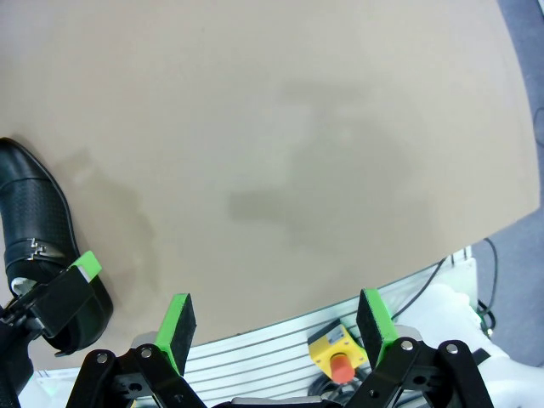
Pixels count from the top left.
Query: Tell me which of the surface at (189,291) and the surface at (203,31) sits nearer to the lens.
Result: surface at (203,31)
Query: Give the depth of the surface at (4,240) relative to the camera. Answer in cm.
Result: 25.5
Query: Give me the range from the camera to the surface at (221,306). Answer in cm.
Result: 34.9
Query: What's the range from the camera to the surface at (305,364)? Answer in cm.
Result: 54.3
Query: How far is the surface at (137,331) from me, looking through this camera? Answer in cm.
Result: 35.8
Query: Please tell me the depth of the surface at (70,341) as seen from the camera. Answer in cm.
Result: 26.6
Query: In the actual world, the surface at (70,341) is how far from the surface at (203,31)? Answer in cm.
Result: 35.9
